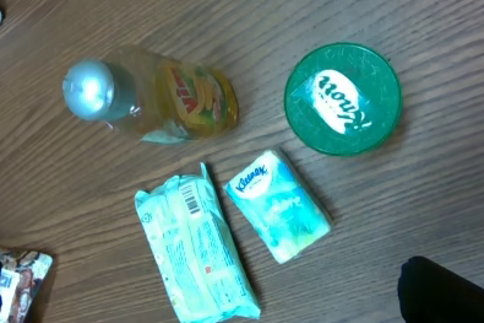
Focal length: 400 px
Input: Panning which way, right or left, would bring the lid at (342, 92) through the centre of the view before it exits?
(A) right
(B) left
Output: A
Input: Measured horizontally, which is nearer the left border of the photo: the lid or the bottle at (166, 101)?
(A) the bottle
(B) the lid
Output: A
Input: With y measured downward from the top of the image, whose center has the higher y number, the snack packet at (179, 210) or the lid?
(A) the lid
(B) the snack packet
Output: B
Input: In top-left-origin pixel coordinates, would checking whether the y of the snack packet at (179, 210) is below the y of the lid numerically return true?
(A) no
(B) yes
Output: A
